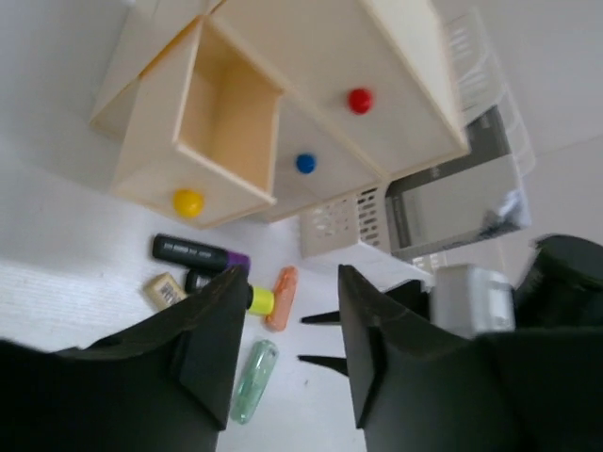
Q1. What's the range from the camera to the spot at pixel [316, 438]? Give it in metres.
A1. 0.425 metres

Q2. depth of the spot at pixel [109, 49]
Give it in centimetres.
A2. 34.5 centimetres

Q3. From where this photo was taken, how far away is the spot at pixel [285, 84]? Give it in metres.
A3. 0.261 metres

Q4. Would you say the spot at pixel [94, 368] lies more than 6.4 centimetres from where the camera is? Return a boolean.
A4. False

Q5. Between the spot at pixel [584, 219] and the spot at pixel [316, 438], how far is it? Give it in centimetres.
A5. 74.7 centimetres

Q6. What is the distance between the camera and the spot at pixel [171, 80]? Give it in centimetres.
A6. 21.4 centimetres

